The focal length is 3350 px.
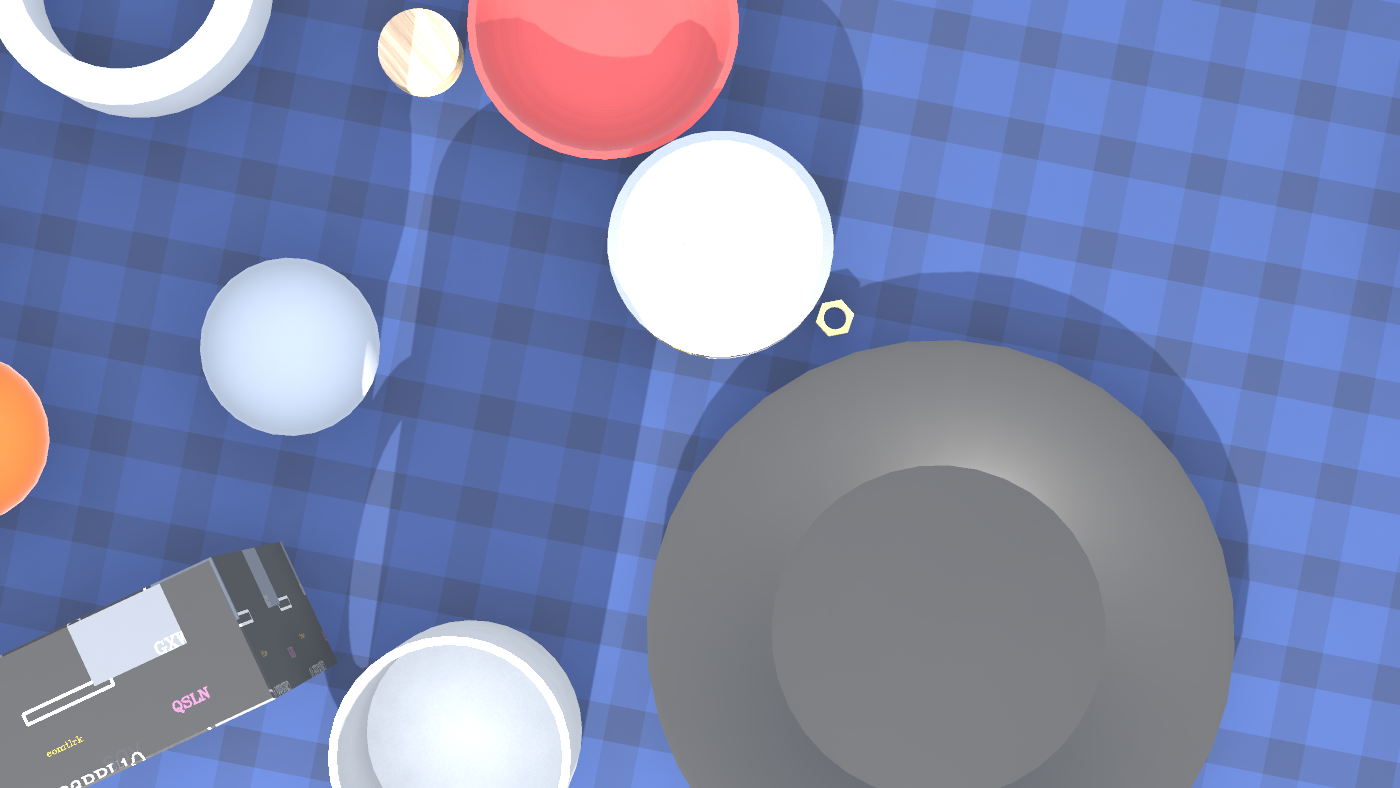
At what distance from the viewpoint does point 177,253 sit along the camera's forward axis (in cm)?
129.0

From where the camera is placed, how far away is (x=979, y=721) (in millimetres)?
1283

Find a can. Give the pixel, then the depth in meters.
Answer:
[720,244], 1.255 meters

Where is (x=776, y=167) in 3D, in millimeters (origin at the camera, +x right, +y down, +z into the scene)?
(29, -85, 1255)

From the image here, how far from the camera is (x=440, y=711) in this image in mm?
1283

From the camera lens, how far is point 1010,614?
1.283 m

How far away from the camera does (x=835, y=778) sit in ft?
4.202

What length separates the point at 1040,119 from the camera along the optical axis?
1.291 metres

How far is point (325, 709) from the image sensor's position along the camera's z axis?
128.7 cm

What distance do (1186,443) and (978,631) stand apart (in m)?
0.108

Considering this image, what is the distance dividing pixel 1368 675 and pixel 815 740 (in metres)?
0.214

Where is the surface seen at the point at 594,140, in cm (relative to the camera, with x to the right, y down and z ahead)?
(-4.0, -9.6, 127.5)

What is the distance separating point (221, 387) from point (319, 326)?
45 mm

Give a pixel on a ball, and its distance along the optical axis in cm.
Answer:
(289,346), 122.3 cm

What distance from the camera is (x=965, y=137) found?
1.290 m

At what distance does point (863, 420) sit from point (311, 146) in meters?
0.237
